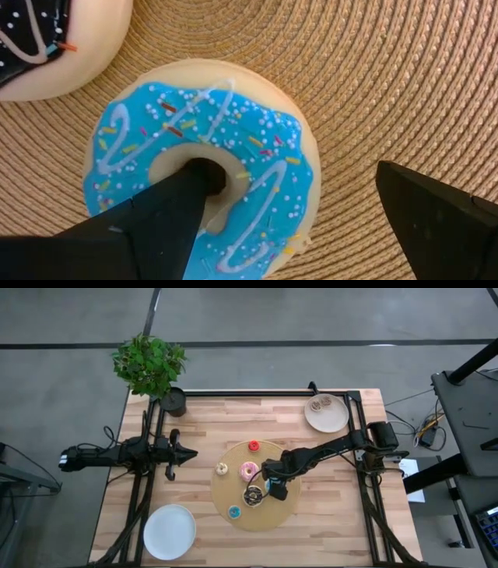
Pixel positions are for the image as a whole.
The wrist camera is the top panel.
To line up with the light blue iced donut at (x=214, y=148), the gripper must shift left.
In the wrist view, the vertical jog that puts the tool tip in line with the light blue iced donut at (x=214, y=148) is 2.0 cm up.
